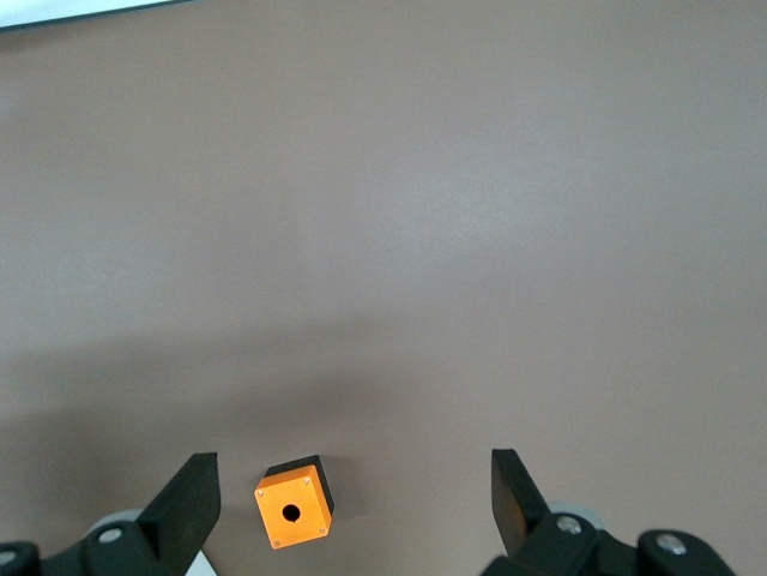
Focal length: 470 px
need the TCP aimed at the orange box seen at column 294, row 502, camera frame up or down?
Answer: down
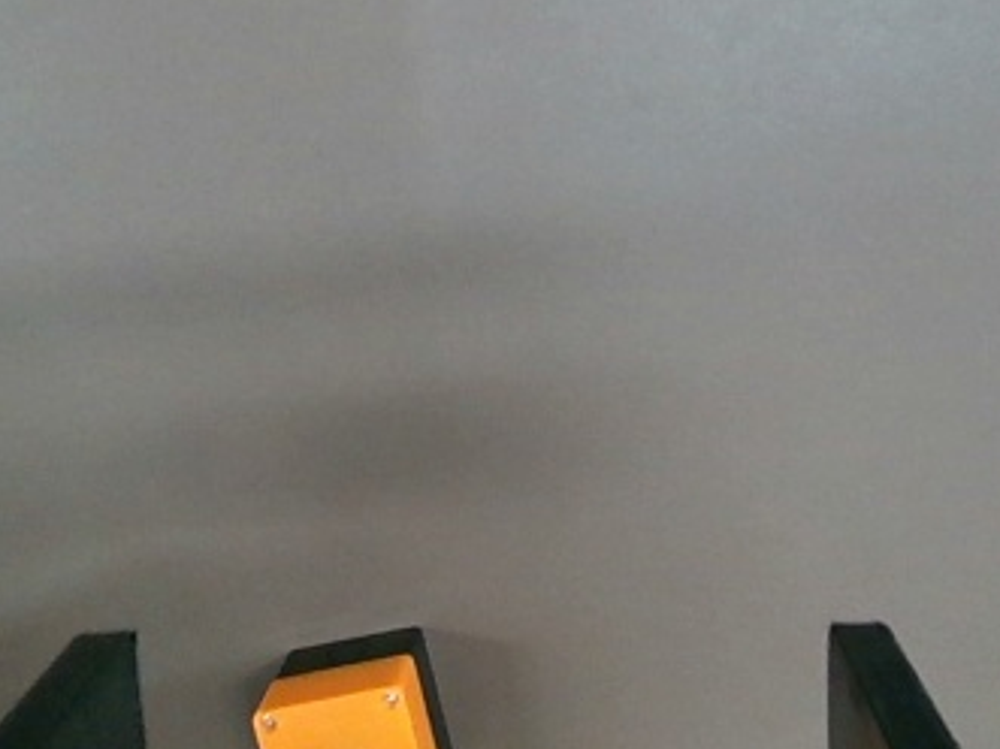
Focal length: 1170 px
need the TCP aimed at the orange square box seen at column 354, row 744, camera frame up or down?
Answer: down
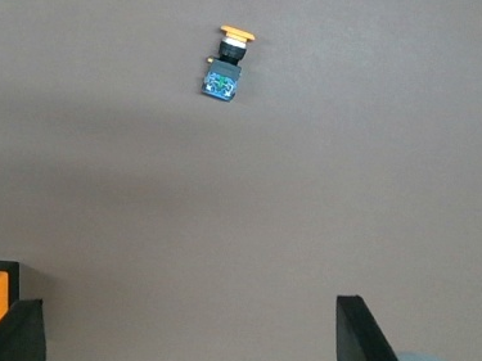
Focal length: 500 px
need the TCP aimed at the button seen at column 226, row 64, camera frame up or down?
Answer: up
